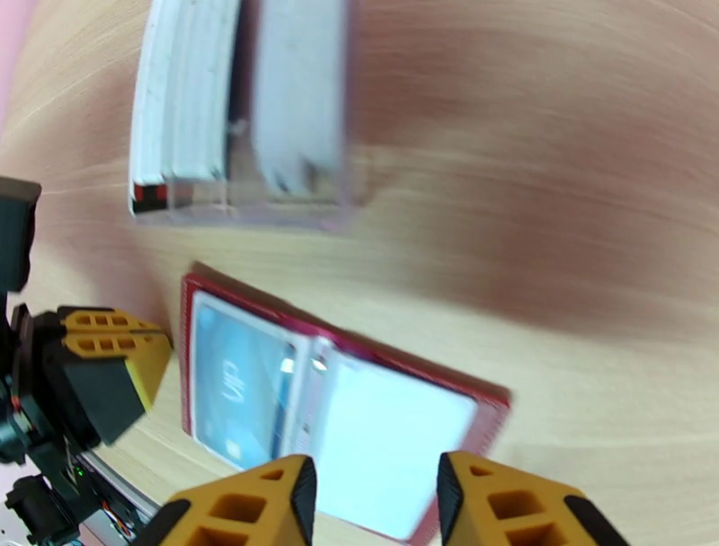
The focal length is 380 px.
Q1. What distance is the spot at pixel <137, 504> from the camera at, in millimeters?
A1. 286 millimeters

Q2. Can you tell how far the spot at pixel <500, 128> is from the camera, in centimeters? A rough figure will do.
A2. 12 centimeters

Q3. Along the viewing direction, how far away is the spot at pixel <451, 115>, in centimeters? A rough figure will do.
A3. 12 centimeters

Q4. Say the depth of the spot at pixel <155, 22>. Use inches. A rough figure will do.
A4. 3 inches

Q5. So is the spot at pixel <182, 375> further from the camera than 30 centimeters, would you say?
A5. no

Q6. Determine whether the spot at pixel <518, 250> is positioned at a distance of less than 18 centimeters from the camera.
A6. yes

